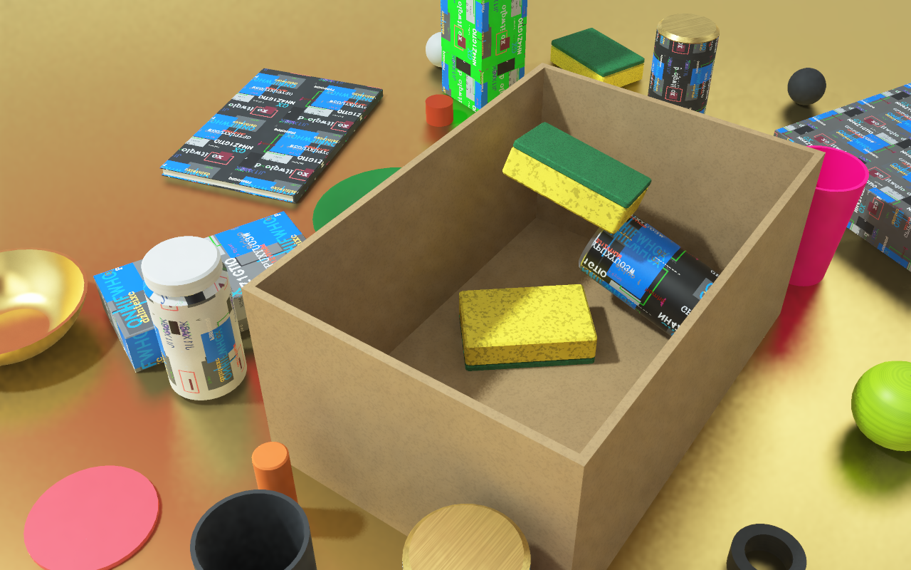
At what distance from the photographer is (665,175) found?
0.859 meters

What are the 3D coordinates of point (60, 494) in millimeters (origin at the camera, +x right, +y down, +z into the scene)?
(-293, 155, 723)

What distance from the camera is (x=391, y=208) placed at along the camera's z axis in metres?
0.750

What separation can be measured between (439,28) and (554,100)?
473 mm

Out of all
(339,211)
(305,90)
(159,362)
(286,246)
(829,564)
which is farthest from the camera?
(305,90)

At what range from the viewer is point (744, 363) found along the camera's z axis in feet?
2.695

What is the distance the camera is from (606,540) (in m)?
0.641

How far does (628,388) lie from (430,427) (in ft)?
0.839

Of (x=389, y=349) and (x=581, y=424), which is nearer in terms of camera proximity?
(x=581, y=424)

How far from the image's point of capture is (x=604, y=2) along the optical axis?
1370mm

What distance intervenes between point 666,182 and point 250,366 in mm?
397

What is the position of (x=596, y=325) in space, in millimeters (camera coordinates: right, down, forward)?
(124, 36, 860)

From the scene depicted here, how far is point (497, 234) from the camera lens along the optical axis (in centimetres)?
92.3

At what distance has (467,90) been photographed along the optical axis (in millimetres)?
1139

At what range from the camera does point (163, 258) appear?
73.6cm

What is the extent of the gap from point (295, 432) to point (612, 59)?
26.59 inches
